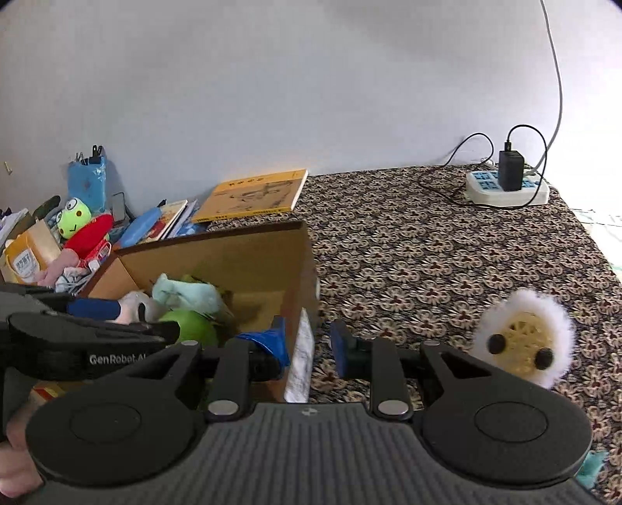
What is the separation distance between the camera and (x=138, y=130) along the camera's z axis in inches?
27.56

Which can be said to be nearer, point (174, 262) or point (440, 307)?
point (440, 307)

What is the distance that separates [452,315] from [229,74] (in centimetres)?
67.2

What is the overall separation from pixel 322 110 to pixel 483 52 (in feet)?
1.333

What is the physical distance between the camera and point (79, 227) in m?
0.668

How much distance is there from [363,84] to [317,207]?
29.8 centimetres

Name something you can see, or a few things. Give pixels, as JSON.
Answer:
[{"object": "teal scrap", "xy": [591, 466]}]

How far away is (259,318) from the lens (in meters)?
0.374

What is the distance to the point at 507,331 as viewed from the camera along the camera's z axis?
0.218 m

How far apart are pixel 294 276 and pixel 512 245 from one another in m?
0.343

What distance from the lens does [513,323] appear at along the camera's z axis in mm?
217

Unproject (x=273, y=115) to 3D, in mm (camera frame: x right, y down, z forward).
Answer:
(-89, -325, 634)

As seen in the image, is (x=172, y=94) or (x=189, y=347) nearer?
(x=189, y=347)

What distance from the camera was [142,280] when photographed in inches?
16.71

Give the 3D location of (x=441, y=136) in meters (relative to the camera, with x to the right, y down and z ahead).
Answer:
(0.304, -0.269, 0.590)

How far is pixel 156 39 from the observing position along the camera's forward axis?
1.703 ft

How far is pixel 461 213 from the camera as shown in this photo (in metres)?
0.463

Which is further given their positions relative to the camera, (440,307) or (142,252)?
(142,252)
